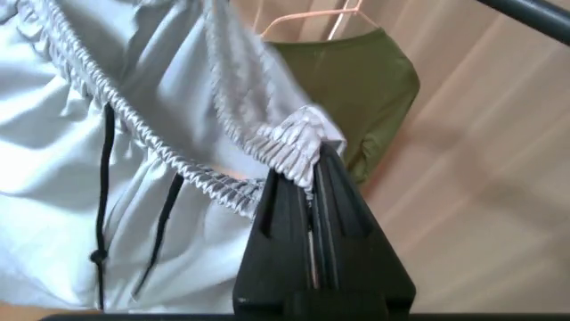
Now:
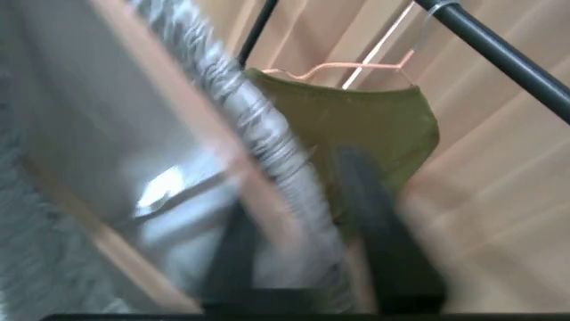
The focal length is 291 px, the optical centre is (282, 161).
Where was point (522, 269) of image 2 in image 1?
[529, 196]
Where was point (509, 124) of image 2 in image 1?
[489, 51]
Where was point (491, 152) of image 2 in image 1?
[476, 85]
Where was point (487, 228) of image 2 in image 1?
[488, 162]
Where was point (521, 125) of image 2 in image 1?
[500, 50]
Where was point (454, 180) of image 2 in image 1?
[446, 121]
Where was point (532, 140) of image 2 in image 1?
[514, 63]
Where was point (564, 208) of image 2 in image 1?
[558, 125]
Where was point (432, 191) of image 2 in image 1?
[427, 137]
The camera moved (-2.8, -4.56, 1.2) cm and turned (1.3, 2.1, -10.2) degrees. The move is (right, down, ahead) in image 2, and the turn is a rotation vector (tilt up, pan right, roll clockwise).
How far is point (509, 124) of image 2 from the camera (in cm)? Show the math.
Same point in image 1: (489, 51)
Lens distortion: small
With the camera's turn undone = (489, 51) rotated by (-1.3, -2.1, 10.2) degrees = (487, 97)
Parallax in y = 97 - 124 = -27 px
Pixels from centre = 97 - 161 = -64 px
Depth = (focal length * move down - pixels from centre * move ahead) / parallax = (291 * (-4.56) - (-64) * 1.2) / (-27) = (-1326.96 - (-76.8)) / (-27) = -1250.16 / (-27) = 46.3 cm
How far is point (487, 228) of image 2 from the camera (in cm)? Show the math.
Same point in image 1: (488, 162)
Lens distortion: small
With the camera's turn undone = (488, 162) rotated by (-1.3, -2.1, 10.2) degrees = (469, 203)
Parallax in y = 203 - 228 = -25 px
Pixels from centre = 203 - 161 = 42 px
Depth = (focal length * move down - pixels from centre * move ahead) / parallax = (291 * (-4.56) - 42 * 1.2) / (-25) = (-1326.96 - 50.4) / (-25) = -1377.36 / (-25) = 55.1 cm
